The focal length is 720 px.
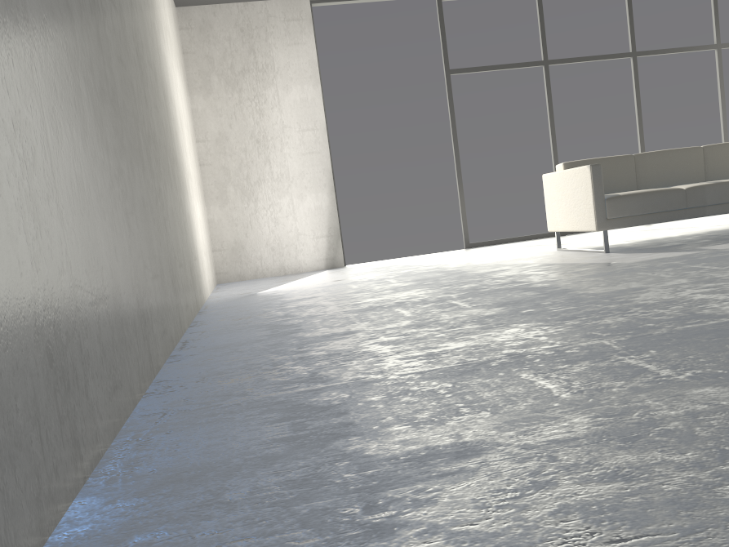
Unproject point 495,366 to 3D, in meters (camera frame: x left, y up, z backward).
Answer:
(-0.34, -0.24, -1.88)

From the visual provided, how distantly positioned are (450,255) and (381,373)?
4743 millimetres

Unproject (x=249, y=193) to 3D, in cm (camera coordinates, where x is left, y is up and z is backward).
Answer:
(106, 73, -672)

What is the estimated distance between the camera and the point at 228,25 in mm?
6611

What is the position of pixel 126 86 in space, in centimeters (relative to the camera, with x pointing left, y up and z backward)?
(87, 68, -267)

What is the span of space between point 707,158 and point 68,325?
526cm

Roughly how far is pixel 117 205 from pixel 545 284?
212cm

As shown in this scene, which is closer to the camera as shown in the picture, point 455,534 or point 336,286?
point 455,534

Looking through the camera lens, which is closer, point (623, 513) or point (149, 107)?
point (623, 513)

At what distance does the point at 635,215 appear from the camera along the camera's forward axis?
188 inches

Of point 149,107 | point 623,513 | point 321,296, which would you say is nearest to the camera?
point 623,513

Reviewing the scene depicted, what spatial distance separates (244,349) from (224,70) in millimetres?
4526

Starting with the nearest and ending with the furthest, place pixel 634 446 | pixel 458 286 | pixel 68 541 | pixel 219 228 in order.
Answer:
1. pixel 68 541
2. pixel 634 446
3. pixel 458 286
4. pixel 219 228

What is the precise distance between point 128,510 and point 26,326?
1.11 feet

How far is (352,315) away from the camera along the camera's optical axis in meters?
3.27

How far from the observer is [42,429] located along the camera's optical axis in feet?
3.81

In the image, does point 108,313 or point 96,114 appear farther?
point 96,114

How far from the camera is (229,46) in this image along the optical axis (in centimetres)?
662

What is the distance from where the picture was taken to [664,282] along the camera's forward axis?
119 inches

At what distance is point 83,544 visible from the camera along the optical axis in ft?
3.50

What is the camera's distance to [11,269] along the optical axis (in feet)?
3.69

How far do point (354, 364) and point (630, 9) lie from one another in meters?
6.59

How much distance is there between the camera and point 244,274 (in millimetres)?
6753
